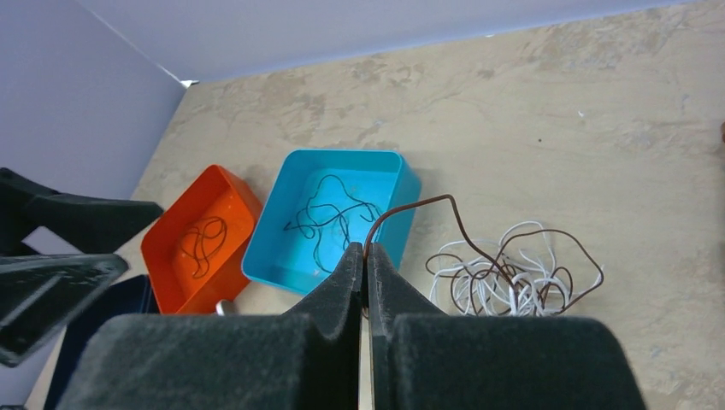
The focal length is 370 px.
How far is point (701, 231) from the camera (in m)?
0.316
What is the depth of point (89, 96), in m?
0.746
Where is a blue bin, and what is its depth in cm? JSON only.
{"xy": [321, 172], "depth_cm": 54.4}
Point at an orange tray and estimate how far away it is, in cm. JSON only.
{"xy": [195, 215], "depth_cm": 62.6}
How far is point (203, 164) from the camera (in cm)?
70.6
